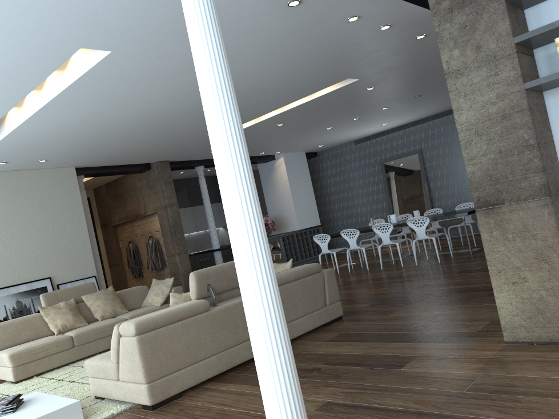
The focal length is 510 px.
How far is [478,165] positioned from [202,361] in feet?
8.83

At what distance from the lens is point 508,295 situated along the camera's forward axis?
3639 mm

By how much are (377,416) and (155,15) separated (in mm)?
3274

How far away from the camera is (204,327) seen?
432cm

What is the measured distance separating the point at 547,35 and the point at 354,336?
9.80 ft

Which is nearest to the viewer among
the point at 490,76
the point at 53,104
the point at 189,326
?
the point at 490,76

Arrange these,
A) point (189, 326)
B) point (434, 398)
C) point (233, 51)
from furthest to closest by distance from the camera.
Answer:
point (233, 51)
point (189, 326)
point (434, 398)

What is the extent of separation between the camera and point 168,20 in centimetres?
408

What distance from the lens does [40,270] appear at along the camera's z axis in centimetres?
841

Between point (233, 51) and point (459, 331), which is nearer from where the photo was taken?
point (459, 331)

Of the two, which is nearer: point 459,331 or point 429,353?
point 429,353

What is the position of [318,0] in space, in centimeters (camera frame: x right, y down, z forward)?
(33, -178, 433)

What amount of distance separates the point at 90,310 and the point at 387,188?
332 inches

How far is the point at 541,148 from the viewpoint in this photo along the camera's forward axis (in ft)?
11.2

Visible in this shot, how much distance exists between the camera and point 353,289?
302 inches

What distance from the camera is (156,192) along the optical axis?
419 inches

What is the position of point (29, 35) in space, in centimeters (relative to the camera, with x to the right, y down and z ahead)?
(-189, -132, 383)

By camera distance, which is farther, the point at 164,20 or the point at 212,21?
the point at 164,20

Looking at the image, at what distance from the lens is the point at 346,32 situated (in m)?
5.25

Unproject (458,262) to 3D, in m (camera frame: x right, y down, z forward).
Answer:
(2.86, 0.85, 8.13)

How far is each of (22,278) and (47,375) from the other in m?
2.75

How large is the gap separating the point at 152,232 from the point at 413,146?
6.71 meters

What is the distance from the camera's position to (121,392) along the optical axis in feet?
13.6
